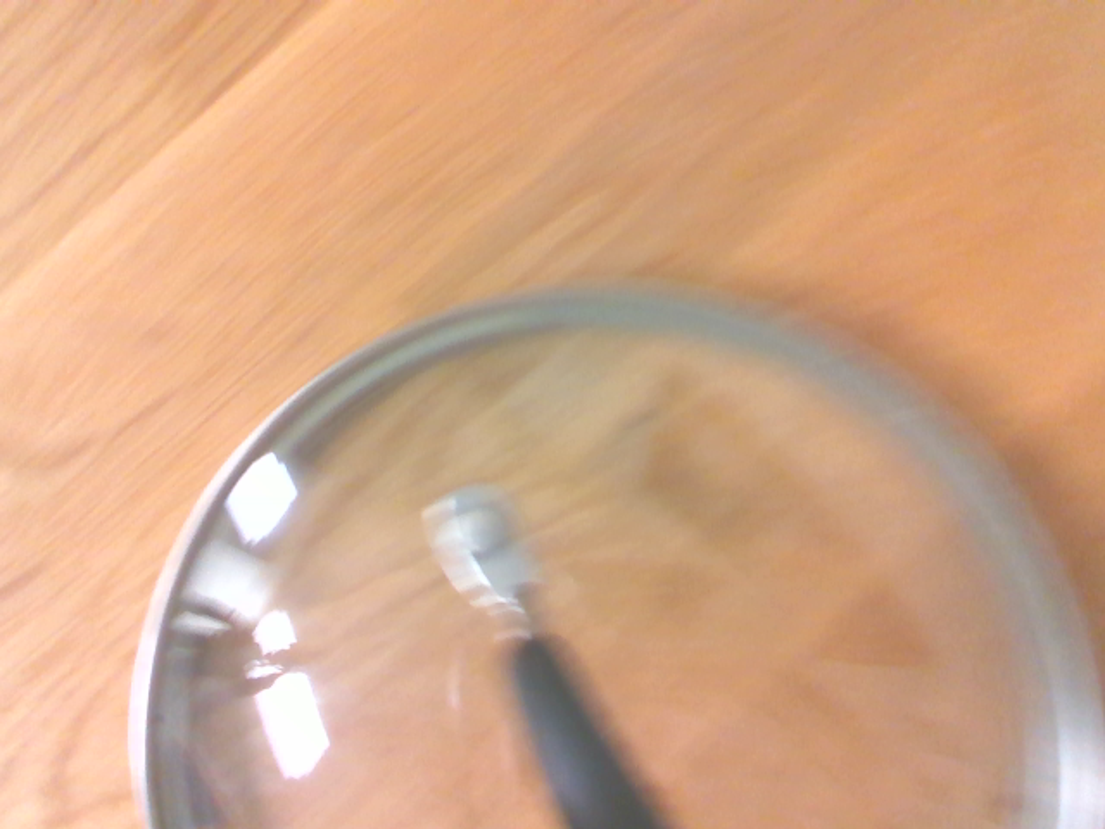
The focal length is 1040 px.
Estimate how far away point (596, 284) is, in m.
0.181
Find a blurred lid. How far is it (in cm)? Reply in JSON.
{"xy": [724, 570], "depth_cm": 18.1}
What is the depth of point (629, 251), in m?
0.181
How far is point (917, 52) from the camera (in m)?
0.181
